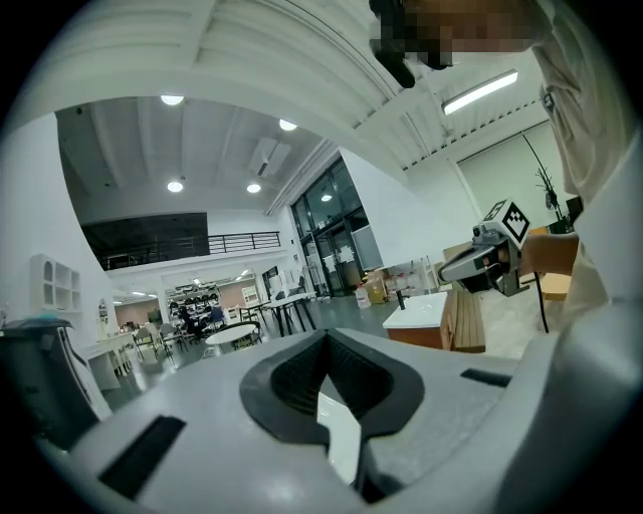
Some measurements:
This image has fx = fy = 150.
Depth check: is pixel (381, 273) in front of pixel (343, 261) from the camera's point of view? Yes
Depth check: is pixel (227, 248) in front of pixel (190, 302) from the camera's point of view? No
Depth check: is pixel (333, 158) in front of pixel (255, 291) from the camera's point of view? Yes
Not the pixel distance, the real one: how far is pixel (190, 302) from pixel (343, 261)? Reply in plain English. It comes to 5.75 m.
Report the point-to-point distance between pixel (255, 291) and pixel (381, 273). Reply in plain English. I'd say 9.31 m.
how far between pixel (333, 158) and pixel (227, 248)
Reply in plain English. Estimated: 5.44 m.
How far is pixel (389, 197) from me, looking through this camera? Reply in plain English. Around 3.42 m.
